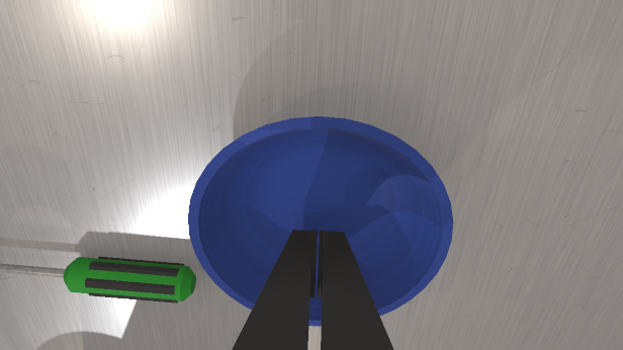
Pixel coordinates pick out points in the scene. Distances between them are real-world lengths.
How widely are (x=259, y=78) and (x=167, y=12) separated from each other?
30mm

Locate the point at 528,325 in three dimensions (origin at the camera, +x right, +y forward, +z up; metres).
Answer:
(0.090, 0.169, -0.062)

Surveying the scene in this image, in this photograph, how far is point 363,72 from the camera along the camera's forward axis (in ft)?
0.388

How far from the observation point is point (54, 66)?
0.396 feet

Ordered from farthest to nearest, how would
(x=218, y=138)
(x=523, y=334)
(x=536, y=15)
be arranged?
(x=523, y=334), (x=218, y=138), (x=536, y=15)

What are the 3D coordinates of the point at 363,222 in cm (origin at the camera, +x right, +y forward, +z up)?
(1.8, 14.1, -1.6)

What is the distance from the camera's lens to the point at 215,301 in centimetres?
17.0

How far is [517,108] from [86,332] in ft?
0.641

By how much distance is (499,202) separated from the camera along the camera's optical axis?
13.9 cm

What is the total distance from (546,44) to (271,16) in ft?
0.248

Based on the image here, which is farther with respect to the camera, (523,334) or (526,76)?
(523,334)

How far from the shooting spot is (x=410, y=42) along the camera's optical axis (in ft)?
0.373

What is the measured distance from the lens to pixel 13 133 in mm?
133

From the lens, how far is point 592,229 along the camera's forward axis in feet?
0.471

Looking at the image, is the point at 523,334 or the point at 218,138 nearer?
the point at 218,138

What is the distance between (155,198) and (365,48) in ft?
0.288

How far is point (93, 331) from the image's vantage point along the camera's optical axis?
7.17 inches

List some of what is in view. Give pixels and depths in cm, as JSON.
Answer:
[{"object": "screwdriver", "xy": [116, 277], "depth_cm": 14.8}, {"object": "bowl", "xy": [321, 194], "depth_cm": 13.6}]
